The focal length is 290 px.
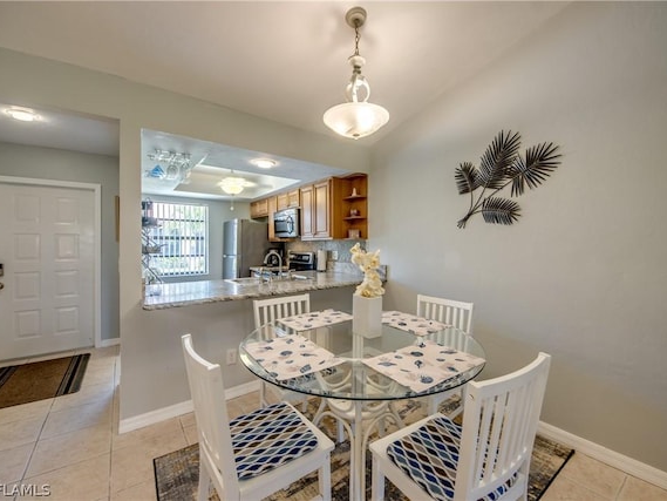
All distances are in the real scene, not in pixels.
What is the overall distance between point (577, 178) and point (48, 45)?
135 inches

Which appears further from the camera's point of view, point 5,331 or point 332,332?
point 5,331

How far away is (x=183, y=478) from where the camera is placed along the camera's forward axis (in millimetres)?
1674

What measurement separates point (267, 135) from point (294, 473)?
253 centimetres

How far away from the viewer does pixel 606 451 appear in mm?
1785

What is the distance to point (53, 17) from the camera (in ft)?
5.46

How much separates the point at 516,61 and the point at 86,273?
16.2ft

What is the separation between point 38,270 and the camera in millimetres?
3378

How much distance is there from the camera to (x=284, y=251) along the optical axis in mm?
5698

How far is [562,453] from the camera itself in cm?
186

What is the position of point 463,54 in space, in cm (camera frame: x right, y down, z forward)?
(102, -153, 224)

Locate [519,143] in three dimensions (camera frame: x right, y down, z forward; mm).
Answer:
(1426, -814, 2166)

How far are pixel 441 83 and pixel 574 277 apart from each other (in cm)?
191

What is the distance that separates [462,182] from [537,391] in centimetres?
193

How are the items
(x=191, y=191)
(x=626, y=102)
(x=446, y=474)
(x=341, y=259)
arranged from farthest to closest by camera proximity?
(x=191, y=191) → (x=341, y=259) → (x=626, y=102) → (x=446, y=474)

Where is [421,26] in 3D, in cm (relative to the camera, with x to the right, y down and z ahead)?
(60, -151, 193)

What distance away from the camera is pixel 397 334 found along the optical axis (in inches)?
72.4

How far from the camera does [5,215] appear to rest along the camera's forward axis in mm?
3205

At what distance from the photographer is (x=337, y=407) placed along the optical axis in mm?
1628

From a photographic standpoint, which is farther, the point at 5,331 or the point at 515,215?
the point at 5,331

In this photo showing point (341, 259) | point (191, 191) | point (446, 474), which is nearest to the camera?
point (446, 474)

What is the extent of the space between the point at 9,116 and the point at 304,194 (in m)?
2.86

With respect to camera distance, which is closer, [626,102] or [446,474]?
[446,474]
